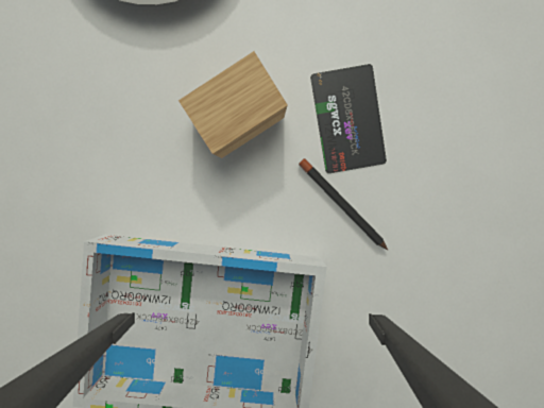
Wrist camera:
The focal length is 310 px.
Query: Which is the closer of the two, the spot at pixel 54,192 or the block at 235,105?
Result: The block at 235,105
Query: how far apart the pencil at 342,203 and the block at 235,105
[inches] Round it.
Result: 5 inches
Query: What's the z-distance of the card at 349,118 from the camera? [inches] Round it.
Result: 10 inches
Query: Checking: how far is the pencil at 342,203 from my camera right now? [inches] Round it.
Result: 10 inches
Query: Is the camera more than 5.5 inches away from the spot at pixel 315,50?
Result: Yes
